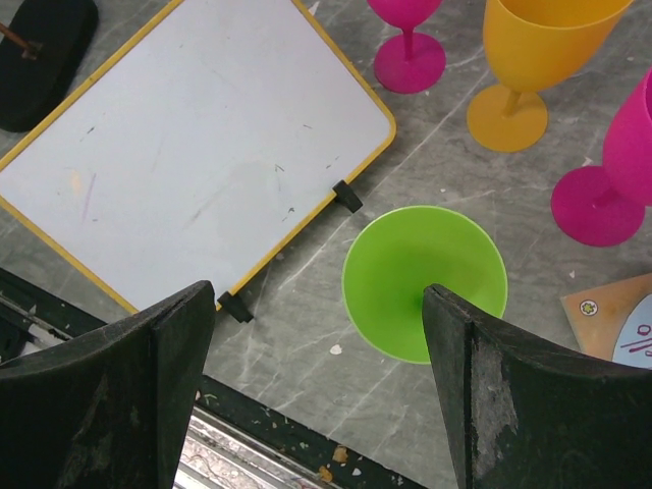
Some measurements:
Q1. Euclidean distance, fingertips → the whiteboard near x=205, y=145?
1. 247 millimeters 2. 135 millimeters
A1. 1

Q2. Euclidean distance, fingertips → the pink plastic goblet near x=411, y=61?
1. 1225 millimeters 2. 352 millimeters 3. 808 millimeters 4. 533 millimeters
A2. 2

